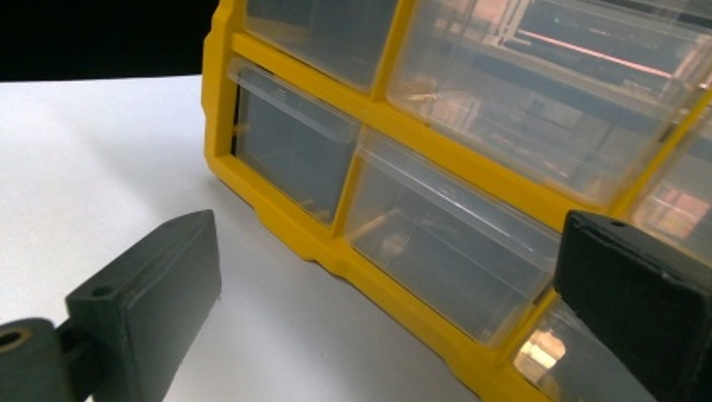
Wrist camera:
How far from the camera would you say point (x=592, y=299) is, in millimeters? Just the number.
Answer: 83
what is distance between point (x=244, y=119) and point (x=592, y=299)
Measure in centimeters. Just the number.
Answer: 25.1
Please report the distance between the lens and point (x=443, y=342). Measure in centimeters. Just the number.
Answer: 19.9
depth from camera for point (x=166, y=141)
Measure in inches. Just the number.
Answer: 13.1
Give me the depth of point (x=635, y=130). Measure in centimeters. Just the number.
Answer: 13.4
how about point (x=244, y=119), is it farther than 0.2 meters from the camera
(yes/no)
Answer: Yes.
